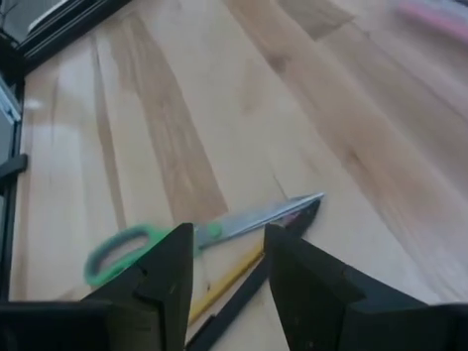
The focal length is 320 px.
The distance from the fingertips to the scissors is 134 millimeters.
